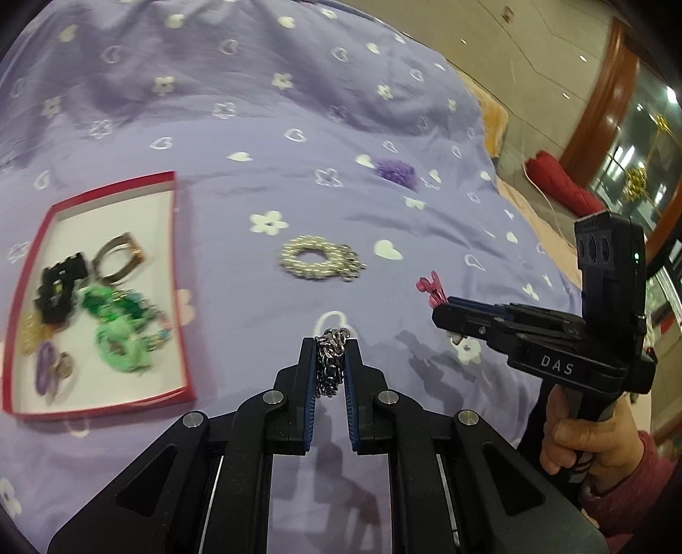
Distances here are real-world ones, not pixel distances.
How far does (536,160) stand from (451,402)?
50.17 inches

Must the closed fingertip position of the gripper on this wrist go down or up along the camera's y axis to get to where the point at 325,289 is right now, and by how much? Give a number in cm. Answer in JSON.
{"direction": "up", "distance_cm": 2.7}

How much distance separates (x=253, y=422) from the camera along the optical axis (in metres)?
0.066

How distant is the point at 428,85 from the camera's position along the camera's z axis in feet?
1.747

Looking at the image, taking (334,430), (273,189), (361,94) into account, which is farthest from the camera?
(361,94)

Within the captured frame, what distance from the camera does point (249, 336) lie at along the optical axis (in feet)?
0.660

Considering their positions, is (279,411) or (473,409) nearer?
(279,411)

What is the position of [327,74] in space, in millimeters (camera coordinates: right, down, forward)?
(-2, -441, 436)

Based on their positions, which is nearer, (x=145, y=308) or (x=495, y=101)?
(x=145, y=308)

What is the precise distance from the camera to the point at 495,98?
2.937ft

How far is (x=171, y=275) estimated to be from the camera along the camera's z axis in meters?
0.199

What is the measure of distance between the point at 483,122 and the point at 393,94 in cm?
41.8

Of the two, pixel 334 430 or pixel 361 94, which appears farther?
pixel 361 94

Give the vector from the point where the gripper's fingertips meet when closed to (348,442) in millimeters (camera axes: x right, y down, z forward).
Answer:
(13, 74, 22)

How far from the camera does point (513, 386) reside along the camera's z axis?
0.215 meters

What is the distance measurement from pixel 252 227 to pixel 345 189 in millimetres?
162

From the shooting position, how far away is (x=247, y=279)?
9.37 inches

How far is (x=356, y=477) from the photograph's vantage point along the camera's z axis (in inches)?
5.25

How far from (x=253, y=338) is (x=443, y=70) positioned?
33.84 inches

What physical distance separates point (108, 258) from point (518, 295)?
0.540 meters

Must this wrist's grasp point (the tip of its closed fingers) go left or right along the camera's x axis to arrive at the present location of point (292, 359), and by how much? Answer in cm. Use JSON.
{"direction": "left", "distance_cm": 2.8}

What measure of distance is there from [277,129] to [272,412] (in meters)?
0.491

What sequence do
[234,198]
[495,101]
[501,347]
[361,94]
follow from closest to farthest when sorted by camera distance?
[501,347] → [234,198] → [361,94] → [495,101]

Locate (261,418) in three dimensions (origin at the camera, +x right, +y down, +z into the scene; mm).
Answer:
(-20, 40, 68)

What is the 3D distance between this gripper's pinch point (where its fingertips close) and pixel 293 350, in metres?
0.079

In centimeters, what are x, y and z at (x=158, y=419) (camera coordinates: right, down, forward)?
(-11.9, 9.7, 13.7)

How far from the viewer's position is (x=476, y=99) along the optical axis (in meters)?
0.627
